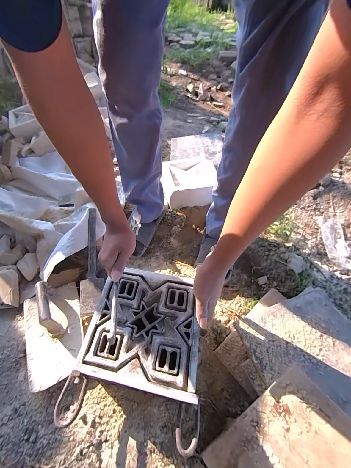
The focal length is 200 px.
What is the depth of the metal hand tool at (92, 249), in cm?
59.2
